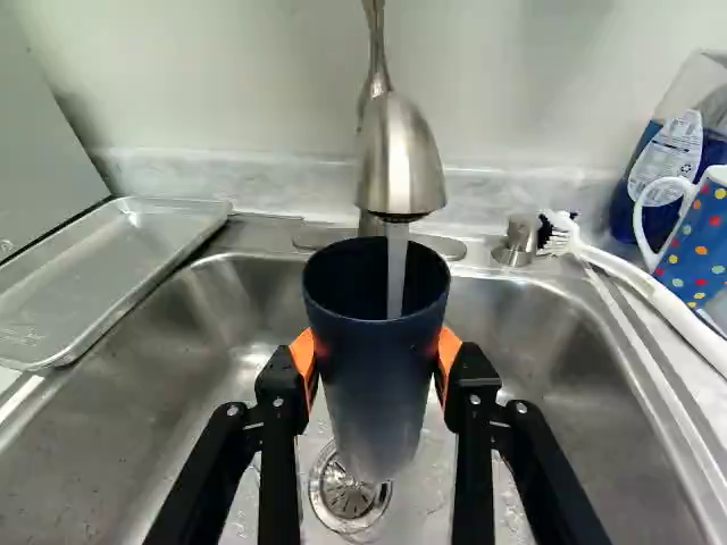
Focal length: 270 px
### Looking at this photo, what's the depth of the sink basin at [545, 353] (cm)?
36.0 centimetres.

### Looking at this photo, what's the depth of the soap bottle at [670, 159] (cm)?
29.0 centimetres.

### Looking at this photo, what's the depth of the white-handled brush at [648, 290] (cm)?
29.9 centimetres.

